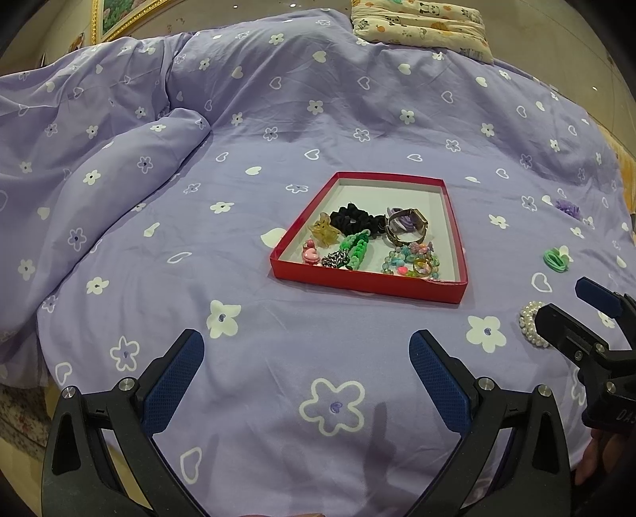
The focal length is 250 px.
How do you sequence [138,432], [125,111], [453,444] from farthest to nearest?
[125,111], [453,444], [138,432]

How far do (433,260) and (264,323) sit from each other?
0.20 m

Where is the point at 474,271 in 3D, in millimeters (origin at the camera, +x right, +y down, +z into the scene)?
(197, 11, 240)

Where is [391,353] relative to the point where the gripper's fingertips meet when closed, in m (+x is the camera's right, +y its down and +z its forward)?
(0.062, 0.033, 0.034)

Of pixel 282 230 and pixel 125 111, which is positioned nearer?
pixel 282 230

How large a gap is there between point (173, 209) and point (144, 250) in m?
0.13

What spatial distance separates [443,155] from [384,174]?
0.21 m

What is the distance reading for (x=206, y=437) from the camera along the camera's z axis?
0.14 m

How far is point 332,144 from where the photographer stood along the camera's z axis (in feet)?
1.76

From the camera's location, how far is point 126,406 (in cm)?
5.1

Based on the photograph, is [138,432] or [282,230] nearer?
[138,432]

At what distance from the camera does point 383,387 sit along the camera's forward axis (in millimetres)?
143

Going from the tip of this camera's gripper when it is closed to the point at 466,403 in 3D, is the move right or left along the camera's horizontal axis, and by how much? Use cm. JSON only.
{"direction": "right", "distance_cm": 5.1}

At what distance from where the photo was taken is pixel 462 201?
14.64 inches

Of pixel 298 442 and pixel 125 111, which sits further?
pixel 125 111

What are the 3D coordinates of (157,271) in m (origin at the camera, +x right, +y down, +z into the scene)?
(-0.205, 0.012, 0.292)

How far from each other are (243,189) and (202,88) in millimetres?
474

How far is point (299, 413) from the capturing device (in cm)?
13.9

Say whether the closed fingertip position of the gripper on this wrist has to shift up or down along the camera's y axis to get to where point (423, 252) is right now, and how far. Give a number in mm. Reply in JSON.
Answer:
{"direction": "up", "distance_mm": 45}

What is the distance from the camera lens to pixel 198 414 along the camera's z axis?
0.523ft

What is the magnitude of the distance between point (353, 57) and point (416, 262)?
0.57m

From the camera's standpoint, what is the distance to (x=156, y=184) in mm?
509

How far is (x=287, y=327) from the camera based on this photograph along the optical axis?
8.34 inches

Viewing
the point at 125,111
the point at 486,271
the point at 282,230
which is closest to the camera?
the point at 486,271

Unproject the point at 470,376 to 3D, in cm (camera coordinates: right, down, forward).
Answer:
(5.9, 4.1, 6.7)

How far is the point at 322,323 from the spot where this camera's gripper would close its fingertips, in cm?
7.9

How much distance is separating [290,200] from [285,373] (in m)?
0.31
